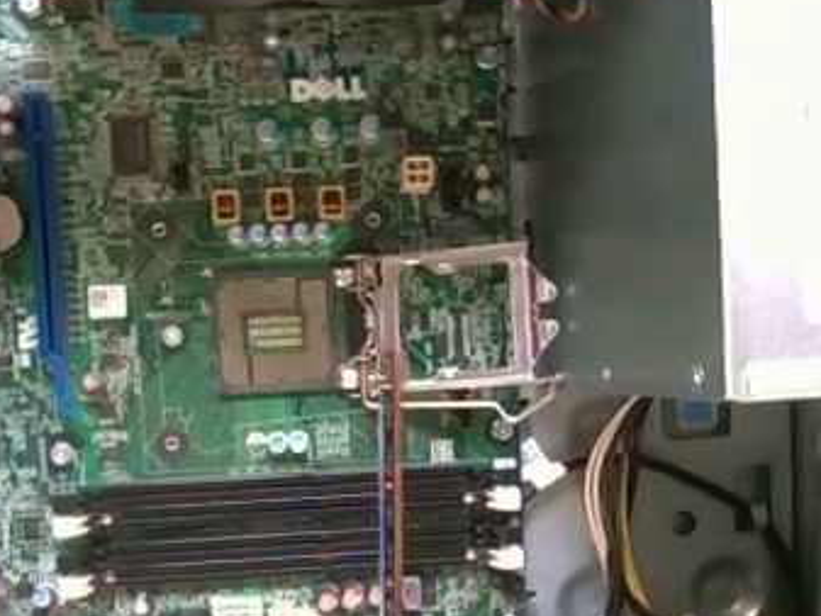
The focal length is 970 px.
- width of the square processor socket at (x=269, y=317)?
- 4.0 centimetres.
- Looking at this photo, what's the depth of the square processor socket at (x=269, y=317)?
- 33.9 centimetres.
